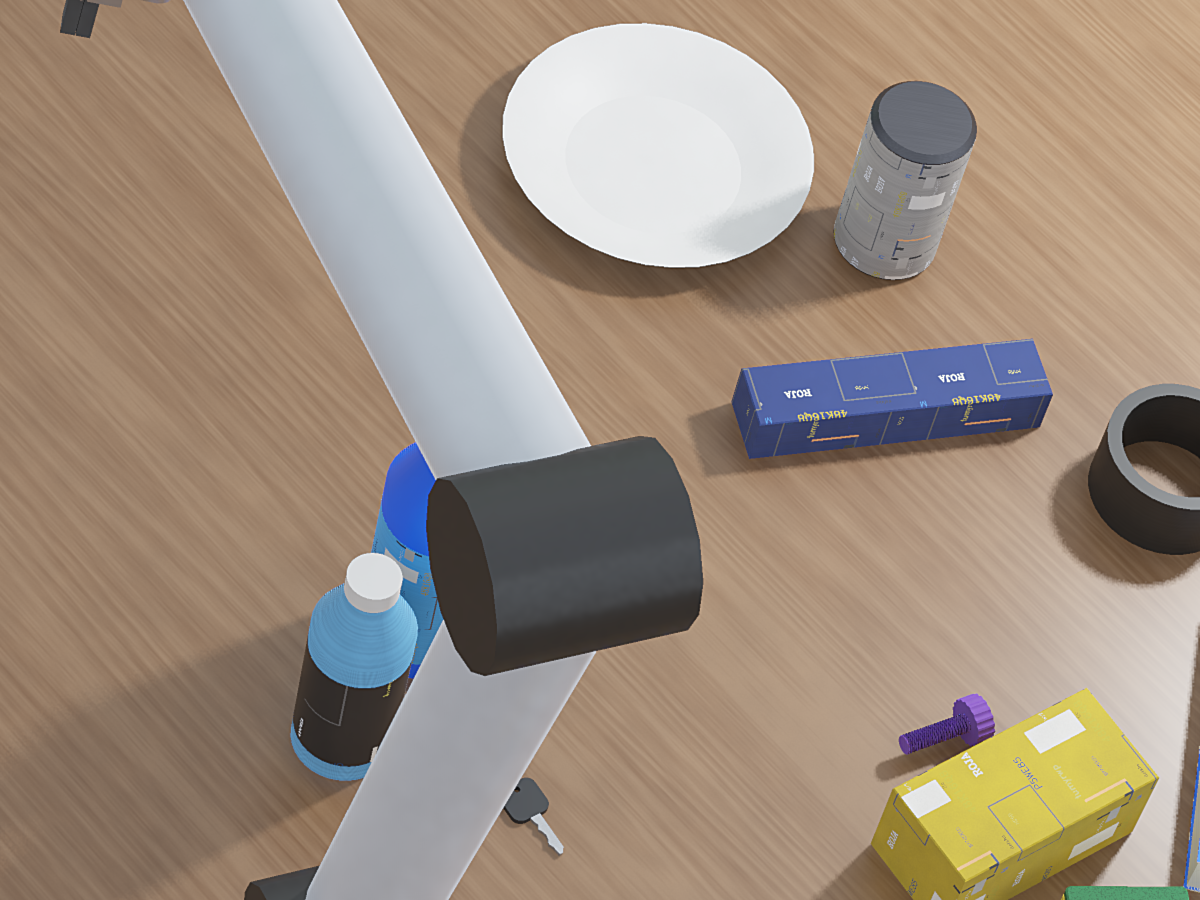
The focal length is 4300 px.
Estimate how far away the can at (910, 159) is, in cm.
281.0
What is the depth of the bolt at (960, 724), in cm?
249.7
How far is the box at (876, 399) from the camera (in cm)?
262.9
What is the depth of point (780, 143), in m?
2.717
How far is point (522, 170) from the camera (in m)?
2.663
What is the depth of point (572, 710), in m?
2.462
